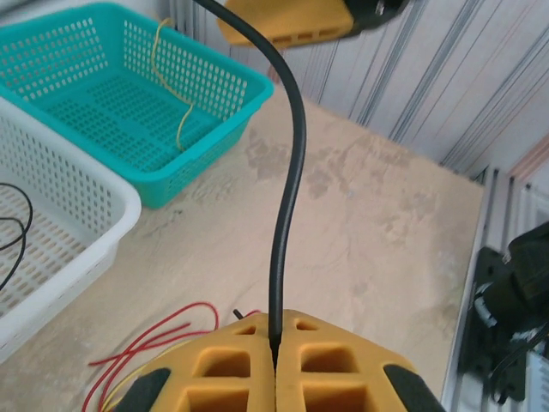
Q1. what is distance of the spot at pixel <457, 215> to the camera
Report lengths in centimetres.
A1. Approx. 53.2 centimetres

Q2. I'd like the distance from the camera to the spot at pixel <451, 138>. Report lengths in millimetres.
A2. Approx. 633 millimetres

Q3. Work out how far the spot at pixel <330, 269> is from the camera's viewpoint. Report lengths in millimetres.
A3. Approx. 431 millimetres

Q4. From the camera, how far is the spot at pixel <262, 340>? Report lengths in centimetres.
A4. Approx. 7.4 centimetres

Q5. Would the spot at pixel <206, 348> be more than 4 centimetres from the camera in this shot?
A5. Yes

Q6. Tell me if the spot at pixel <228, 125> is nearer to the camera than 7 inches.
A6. No

